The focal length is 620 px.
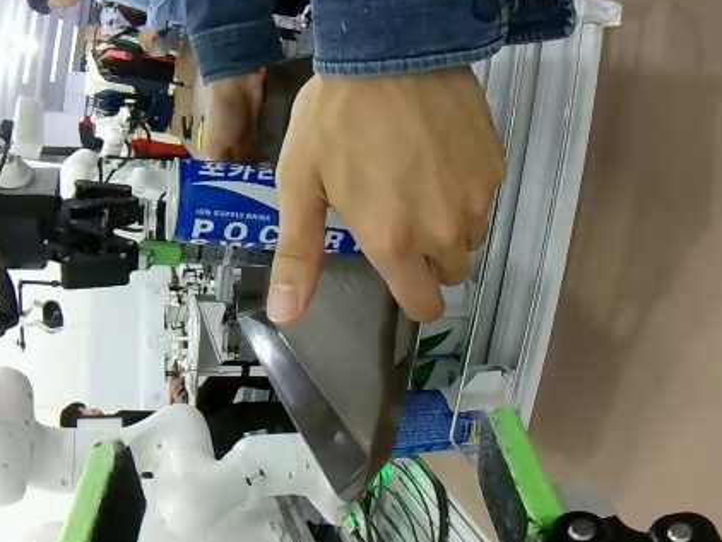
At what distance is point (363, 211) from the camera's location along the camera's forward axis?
0.283 metres

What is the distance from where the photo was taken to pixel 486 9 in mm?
244

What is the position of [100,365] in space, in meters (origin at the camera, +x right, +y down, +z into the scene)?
(-1.232, 0.447, 2.758)

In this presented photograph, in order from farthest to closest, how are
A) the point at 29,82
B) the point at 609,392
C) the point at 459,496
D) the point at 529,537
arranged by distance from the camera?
1. the point at 29,82
2. the point at 459,496
3. the point at 609,392
4. the point at 529,537

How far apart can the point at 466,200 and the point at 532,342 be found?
0.246 metres

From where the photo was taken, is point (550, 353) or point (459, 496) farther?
point (459, 496)

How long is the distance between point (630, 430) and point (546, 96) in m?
0.272

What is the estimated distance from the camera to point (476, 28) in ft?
0.811

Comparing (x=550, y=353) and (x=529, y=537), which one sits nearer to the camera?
(x=529, y=537)

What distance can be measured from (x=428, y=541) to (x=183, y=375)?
6.596ft

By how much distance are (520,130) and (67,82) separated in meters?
6.847

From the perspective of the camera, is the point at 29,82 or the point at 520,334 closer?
the point at 520,334

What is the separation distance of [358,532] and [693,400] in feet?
2.755

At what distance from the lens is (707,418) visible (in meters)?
0.338

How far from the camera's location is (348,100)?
10.47 inches

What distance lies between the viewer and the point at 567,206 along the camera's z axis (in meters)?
0.465

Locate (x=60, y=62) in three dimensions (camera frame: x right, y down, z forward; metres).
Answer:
(-3.209, -2.231, 5.899)

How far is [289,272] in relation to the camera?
295mm

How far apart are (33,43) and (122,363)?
3.980 meters

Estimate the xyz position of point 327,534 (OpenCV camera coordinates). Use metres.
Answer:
(-0.070, 0.564, 1.257)

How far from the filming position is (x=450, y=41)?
0.250 m

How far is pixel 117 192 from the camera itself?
0.551m

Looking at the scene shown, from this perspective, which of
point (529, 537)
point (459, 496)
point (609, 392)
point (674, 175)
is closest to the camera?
point (529, 537)
